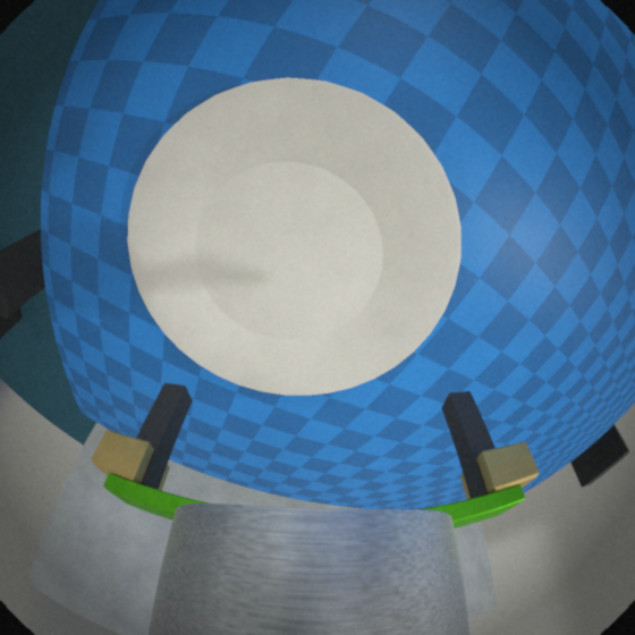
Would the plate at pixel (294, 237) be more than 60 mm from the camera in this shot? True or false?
True.
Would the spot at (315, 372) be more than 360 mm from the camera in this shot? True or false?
False.
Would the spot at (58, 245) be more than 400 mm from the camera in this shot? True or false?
False.
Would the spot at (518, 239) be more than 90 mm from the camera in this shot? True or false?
True.
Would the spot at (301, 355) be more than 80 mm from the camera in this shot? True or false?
True.
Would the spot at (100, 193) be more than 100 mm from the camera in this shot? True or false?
True.
